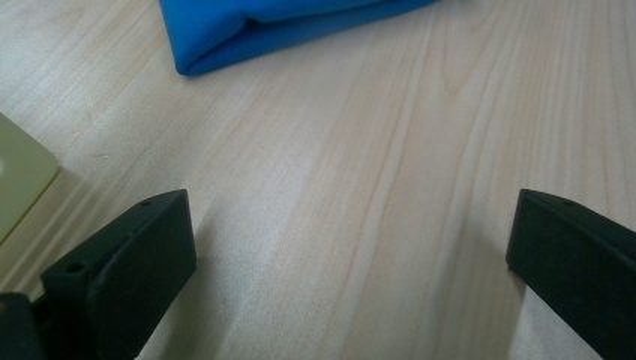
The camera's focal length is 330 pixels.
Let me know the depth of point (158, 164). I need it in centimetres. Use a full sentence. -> Point (158, 164) appears at a camera distance of 11.1 cm.
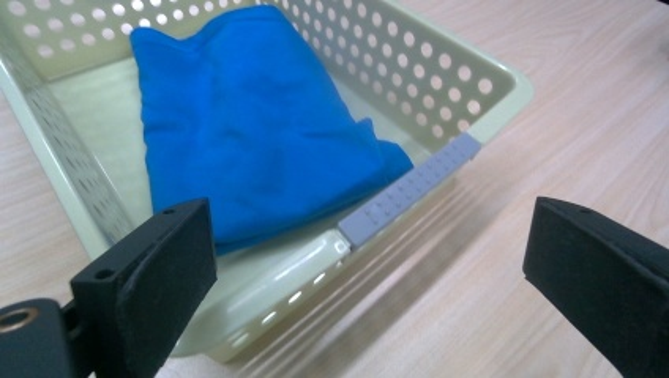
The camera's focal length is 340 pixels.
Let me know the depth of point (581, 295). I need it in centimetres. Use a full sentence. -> Point (581, 295) appears at a camera distance of 7.5 cm.
